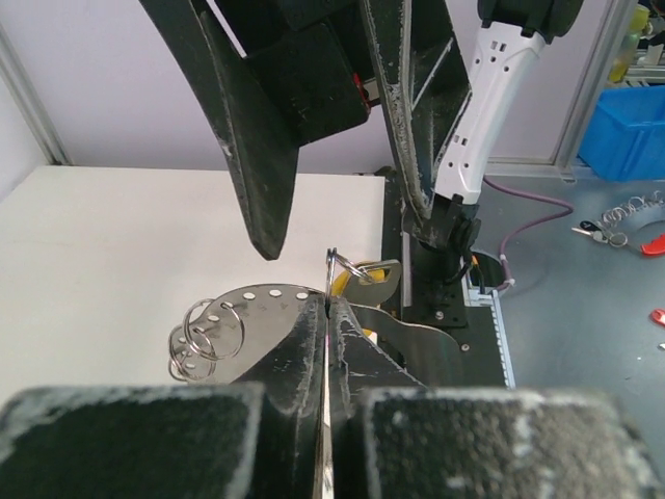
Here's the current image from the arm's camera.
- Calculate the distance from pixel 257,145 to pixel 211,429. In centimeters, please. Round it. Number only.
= 15
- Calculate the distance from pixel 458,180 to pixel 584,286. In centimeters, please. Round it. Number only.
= 27
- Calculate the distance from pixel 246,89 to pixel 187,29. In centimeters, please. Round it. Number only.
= 3
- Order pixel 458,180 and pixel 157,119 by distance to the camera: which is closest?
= pixel 458,180
